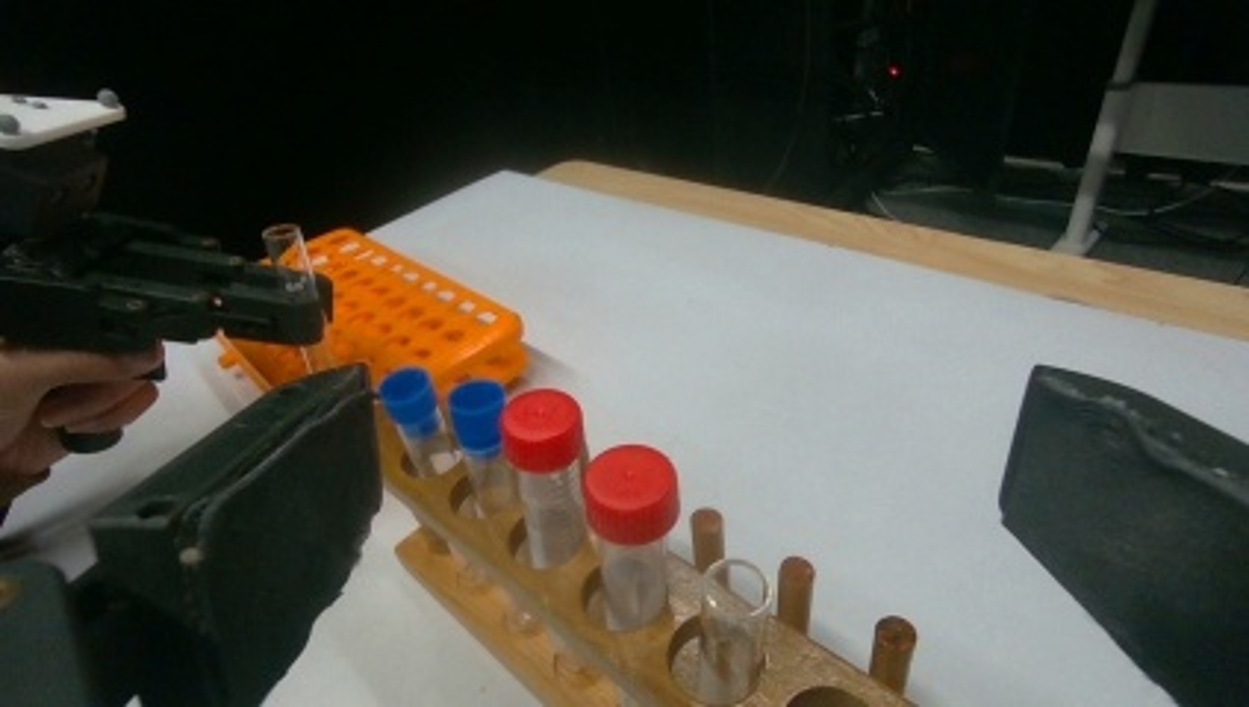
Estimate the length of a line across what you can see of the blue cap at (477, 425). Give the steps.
Physical span ≈ 2.1 cm
Edge pixels: (477, 381), (477, 455)
Apparent span = 455 - 381 = 74 px
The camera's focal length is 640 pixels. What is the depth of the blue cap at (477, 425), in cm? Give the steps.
Distance = focal length · physical span / apparent span = 640 · 2.1 / 74 = 18.2 cm
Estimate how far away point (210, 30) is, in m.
0.899
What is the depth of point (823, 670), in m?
0.145
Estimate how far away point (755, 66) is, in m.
1.500
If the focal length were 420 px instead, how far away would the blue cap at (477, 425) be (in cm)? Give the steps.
Distance = focal length · physical span / apparent span = 420 · 2.1 / 74 = 11.9 cm
